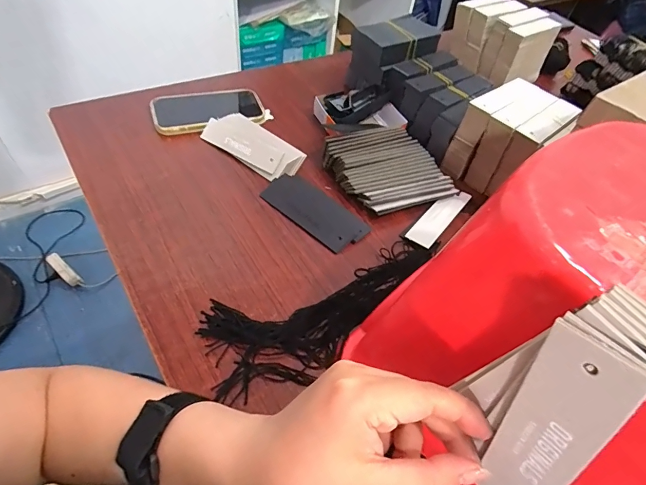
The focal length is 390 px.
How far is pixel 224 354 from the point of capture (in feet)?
1.16

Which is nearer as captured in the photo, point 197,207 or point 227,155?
point 197,207

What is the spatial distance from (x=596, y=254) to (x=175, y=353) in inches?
12.69

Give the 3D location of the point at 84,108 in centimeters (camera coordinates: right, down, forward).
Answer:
(-34.5, -19.4, 56.5)

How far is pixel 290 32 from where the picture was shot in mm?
1518

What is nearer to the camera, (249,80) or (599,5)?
(249,80)

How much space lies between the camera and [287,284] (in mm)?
410

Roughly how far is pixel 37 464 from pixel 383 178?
1.407 feet

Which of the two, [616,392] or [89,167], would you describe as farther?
[89,167]

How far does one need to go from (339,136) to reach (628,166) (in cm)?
34.0

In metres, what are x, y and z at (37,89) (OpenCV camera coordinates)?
(-0.867, -0.466, 1.185)

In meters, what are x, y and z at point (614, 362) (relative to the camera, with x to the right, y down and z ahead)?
(0.095, 0.039, 0.127)

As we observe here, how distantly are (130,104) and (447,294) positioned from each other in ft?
1.79

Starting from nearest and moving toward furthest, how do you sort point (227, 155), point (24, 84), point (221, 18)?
point (227, 155) < point (24, 84) < point (221, 18)

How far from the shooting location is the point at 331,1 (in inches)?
59.78

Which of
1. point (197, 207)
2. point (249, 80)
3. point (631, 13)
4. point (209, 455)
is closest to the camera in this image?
point (209, 455)

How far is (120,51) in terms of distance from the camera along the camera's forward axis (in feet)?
3.90

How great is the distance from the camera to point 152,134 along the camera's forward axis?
1.774 ft

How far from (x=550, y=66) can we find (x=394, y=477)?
88.4cm

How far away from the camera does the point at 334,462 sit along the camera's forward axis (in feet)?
0.56

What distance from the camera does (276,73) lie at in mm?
677

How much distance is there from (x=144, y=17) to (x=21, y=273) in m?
0.87

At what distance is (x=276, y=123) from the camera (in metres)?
0.60
